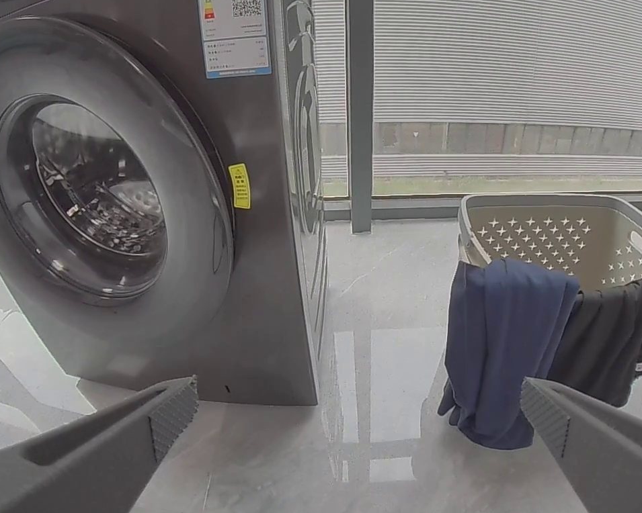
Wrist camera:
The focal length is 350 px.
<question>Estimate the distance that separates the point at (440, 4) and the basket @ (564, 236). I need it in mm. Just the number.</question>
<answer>777</answer>
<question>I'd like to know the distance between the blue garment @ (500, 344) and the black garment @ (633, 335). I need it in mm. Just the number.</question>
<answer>233</answer>
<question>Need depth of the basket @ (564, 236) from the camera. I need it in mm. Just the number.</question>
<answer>627</answer>
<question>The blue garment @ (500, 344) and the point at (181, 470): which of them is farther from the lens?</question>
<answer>point at (181, 470)</answer>
